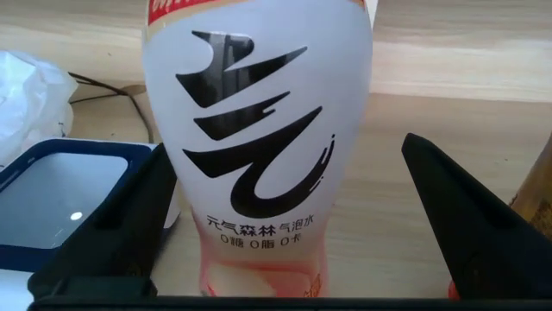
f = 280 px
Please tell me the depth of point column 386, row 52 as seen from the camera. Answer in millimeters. Its depth is about 395mm.
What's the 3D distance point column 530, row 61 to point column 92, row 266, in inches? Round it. Close to 20in.
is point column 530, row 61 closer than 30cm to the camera No
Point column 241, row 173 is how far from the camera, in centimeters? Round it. Looks like 7cm.
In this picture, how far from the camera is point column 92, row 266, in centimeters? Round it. Point column 92, row 266 sits about 6cm away.
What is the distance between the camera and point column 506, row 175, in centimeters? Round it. 27cm.
